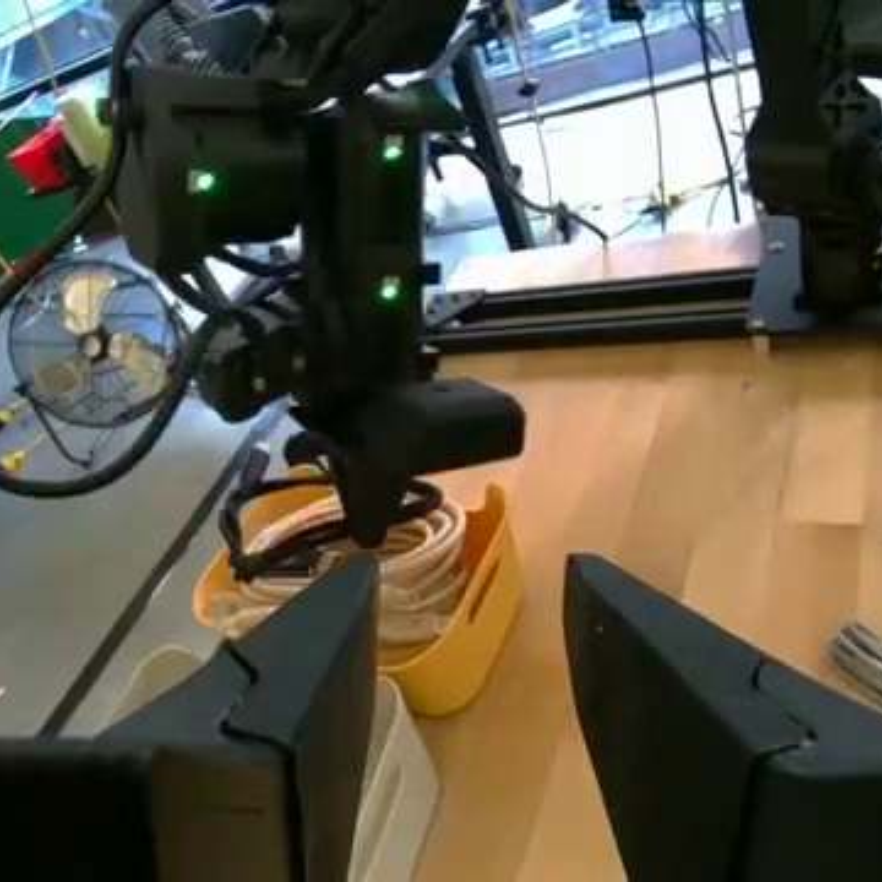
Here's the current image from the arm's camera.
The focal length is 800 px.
If I want the fingers aimed exactly at the yellow bin seen at (469, 611), how do I shift them without going forward? (Unit: inches)
Answer: 1.3 in right; 7.5 in down
The yellow bin seen at (469, 611) — how far ahead of the fingertips along the approach axis? (Unit: inches)
Answer: 11.9 in
